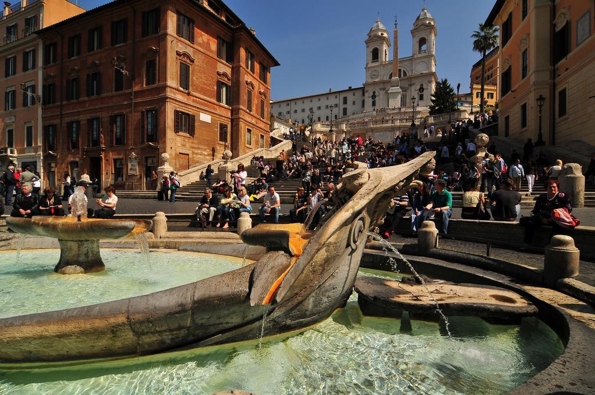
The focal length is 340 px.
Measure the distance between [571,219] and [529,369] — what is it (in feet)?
14.6

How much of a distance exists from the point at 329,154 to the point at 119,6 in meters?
22.3

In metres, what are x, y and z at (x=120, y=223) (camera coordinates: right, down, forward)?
(-2.53, 0.37, 4.86)

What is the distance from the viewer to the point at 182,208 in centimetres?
1727

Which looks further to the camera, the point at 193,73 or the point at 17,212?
the point at 193,73

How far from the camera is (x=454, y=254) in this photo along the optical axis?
5453 mm

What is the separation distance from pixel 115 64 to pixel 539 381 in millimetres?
34301

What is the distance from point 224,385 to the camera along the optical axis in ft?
7.66

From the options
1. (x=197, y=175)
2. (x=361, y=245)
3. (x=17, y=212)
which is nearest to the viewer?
(x=361, y=245)

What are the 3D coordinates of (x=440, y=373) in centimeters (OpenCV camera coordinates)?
(106, 130, 251)

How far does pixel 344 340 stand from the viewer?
9.93 feet

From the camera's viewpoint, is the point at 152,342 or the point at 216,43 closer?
the point at 152,342

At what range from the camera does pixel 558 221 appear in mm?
5848

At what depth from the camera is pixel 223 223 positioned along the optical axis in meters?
10.8

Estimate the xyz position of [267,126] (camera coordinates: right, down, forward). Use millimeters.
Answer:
(-3500, -8257, 39812)

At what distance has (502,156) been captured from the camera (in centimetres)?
2136

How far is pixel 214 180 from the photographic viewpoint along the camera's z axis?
2469cm

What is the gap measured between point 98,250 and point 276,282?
14.0 ft

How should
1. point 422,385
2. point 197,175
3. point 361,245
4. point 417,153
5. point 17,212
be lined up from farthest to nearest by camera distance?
1. point 197,175
2. point 417,153
3. point 17,212
4. point 361,245
5. point 422,385

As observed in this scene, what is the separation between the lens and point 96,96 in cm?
3039

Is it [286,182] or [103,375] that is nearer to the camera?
[103,375]

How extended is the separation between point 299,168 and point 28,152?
30687mm

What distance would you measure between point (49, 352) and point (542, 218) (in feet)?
24.1
